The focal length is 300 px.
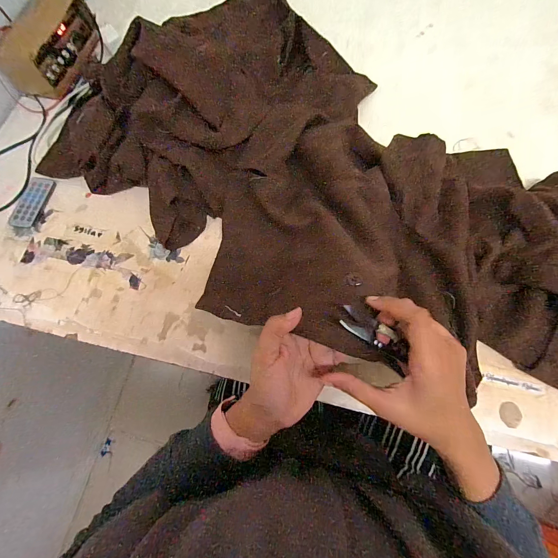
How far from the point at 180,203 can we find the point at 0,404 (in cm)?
66.7

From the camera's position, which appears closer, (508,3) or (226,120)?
(226,120)

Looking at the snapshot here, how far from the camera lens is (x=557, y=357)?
1.178 ft

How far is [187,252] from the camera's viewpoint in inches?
16.91

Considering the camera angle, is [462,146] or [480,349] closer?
[480,349]

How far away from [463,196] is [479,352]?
19.3cm

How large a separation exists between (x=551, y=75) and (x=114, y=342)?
0.81 meters

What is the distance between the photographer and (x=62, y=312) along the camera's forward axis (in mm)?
409

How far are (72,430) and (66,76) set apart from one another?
937 millimetres

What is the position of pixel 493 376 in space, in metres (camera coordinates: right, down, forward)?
(0.258, 0.115, 0.367)

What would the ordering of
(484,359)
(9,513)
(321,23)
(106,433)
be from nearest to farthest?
(484,359) < (321,23) < (9,513) < (106,433)

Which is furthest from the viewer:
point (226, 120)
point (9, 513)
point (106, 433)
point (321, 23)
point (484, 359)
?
point (106, 433)

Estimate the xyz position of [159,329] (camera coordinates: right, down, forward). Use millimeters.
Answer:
(-158, 65, 401)

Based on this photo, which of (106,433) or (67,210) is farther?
(106,433)

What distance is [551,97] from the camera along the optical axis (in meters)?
0.49

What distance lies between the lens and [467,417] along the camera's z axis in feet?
0.90

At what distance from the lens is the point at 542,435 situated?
349mm

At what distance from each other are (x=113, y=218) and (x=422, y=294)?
44.1 cm

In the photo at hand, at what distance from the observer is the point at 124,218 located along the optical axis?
17.30 inches

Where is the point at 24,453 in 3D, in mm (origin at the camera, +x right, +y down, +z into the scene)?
(-641, 435, 780)

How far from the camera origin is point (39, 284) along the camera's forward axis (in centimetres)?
42.0

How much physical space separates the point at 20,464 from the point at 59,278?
2.208 ft

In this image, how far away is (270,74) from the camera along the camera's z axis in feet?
1.46
